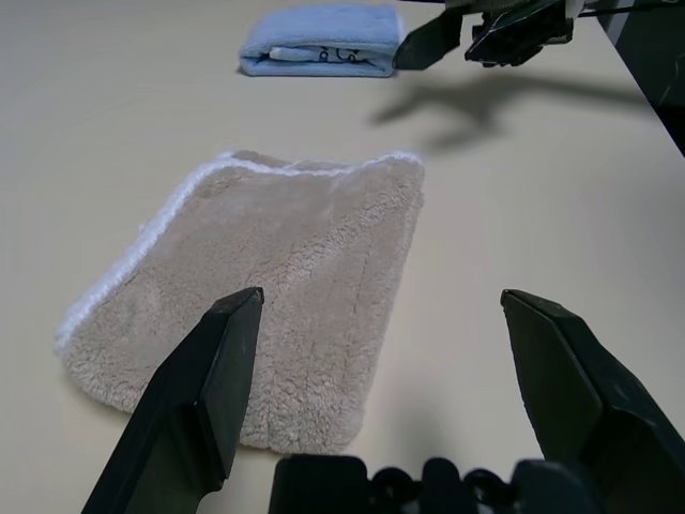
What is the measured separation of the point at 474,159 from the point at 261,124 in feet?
0.62

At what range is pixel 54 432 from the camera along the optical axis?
0.18 metres

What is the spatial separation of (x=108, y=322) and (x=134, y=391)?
0.04 m

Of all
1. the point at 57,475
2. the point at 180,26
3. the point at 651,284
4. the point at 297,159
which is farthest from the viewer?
the point at 180,26

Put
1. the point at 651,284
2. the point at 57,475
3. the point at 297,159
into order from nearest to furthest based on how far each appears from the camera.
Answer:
1. the point at 57,475
2. the point at 651,284
3. the point at 297,159

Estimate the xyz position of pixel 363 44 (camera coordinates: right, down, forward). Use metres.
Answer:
(0.021, -0.225, 0.436)

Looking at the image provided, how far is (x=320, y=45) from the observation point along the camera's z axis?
0.44 meters

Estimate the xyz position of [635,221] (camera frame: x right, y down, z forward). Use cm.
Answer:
(19.4, -2.6, 27.6)

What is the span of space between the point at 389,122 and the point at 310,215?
0.582 feet

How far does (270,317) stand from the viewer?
0.671ft

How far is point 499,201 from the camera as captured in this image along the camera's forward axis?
11.48 inches

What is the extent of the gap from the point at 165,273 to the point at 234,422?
0.14m

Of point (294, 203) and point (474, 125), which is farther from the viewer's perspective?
point (474, 125)

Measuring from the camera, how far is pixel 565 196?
0.30 meters

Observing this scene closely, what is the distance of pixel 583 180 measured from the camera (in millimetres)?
309

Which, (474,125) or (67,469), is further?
(474,125)

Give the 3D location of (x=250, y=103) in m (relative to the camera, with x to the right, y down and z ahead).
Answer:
(-0.091, -0.155, 0.414)

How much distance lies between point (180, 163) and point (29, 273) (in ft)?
0.44

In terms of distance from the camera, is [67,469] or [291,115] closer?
[67,469]

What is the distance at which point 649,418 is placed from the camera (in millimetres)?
69

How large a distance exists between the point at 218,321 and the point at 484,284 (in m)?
0.18

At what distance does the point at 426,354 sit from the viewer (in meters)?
0.21

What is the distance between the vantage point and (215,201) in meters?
0.26
